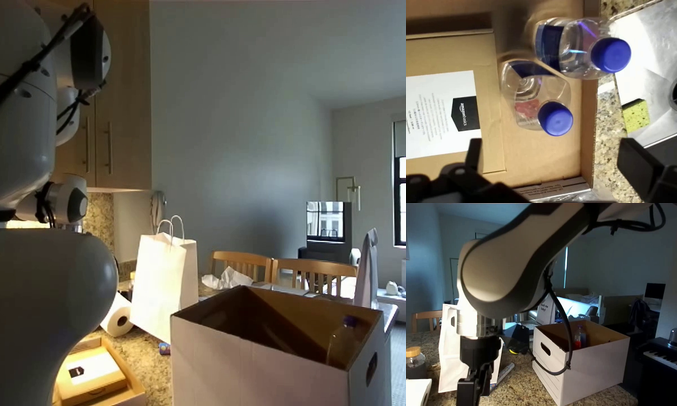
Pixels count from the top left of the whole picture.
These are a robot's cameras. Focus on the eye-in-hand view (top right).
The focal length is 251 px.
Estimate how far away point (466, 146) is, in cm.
40.0
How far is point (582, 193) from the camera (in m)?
0.472
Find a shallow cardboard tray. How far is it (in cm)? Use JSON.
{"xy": [588, 136], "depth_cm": 43.2}
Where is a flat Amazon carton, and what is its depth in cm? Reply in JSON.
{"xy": [490, 85], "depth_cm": 36.8}
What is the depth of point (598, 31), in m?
0.251
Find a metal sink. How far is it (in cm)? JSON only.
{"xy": [662, 68], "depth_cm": 60.2}
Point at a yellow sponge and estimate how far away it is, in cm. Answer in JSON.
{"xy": [635, 116], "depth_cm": 61.7}
